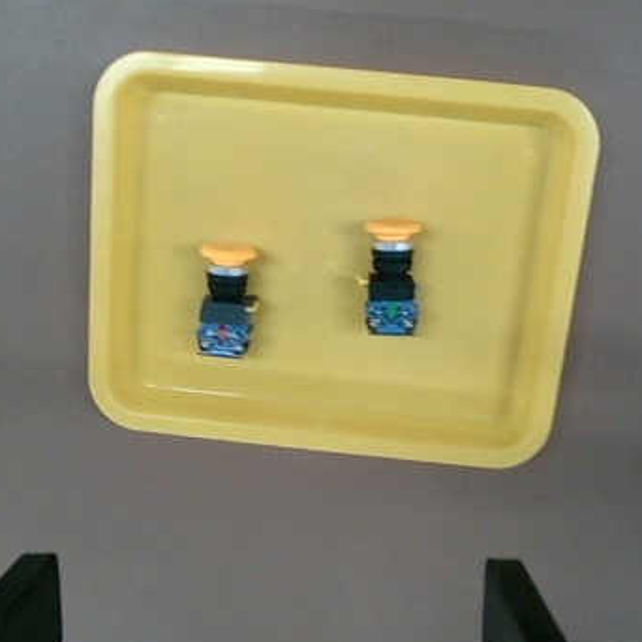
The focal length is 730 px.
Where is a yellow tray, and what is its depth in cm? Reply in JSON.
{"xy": [278, 158], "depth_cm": 51.1}
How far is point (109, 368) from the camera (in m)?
0.529
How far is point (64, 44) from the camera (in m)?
0.500
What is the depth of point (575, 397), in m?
0.535
